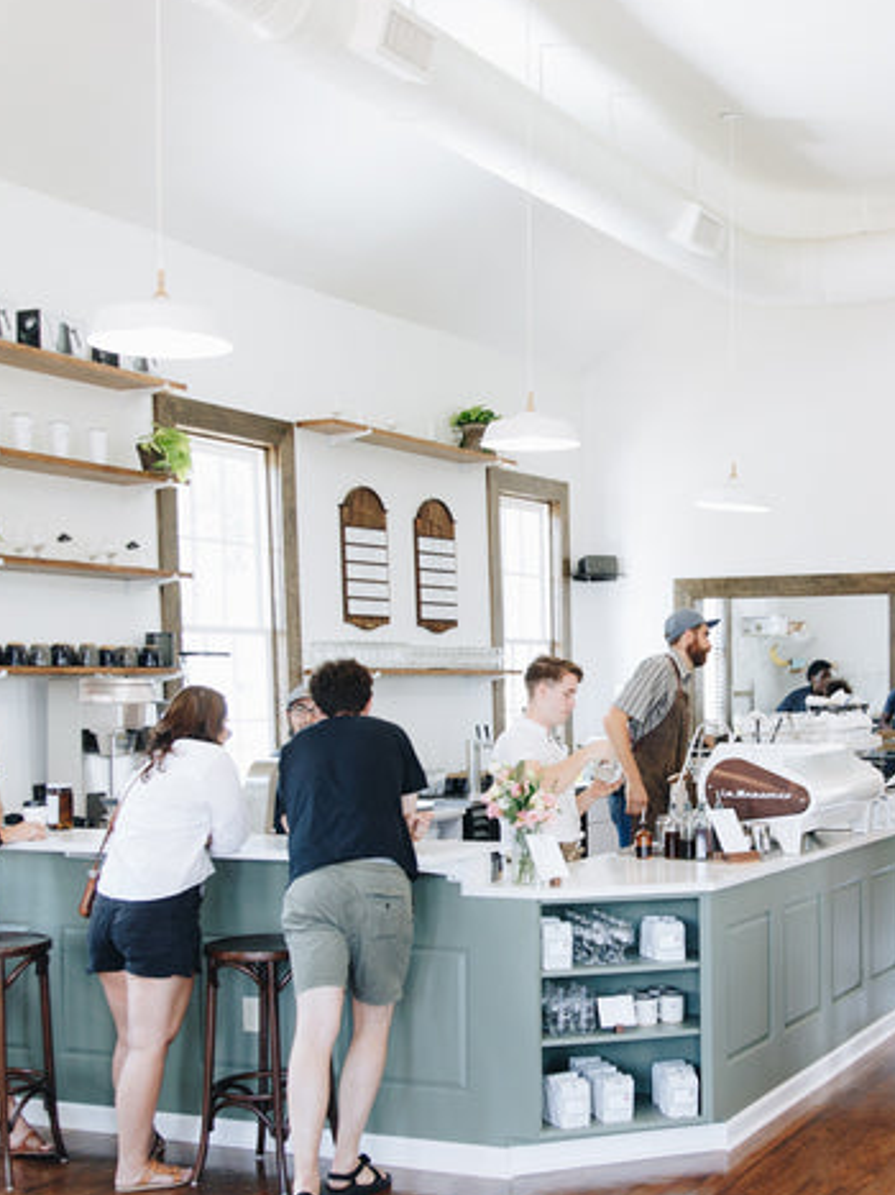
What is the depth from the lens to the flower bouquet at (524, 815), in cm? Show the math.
Edge pixels: (515, 763), (551, 884)
Physical span across the line of sight ≈ 38.4 cm
Apparent span = √((551 - 515)² + (884 - 763)²) = 126 px
Focal length ≈ 1570 px
Distance = focal length × physical span / apparent span = 1570 × 38.4 / 126 = 478.5 cm
